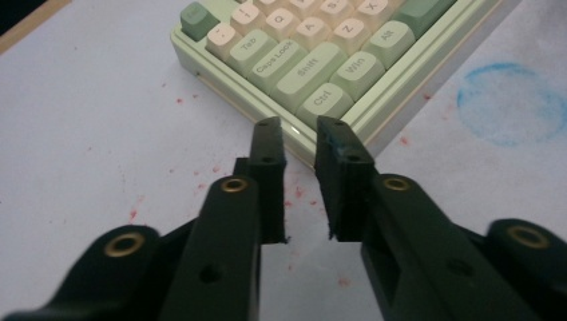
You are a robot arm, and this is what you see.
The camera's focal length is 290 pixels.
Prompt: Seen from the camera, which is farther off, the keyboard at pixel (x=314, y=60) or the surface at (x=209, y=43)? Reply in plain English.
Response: The more distant is the surface at (x=209, y=43).

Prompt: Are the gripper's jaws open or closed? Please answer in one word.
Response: Open

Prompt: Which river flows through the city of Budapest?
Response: The Danube flows through Budapest.

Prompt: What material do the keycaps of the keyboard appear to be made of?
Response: The keycaps appear to be made of plastic.

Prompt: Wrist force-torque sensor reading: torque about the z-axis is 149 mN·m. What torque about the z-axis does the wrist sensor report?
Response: The wrist sensor reports a torque of 149 mN·m about the z-axis.

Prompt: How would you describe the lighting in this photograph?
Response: The lighting is rather dim and soft, without strong glare across the scene.

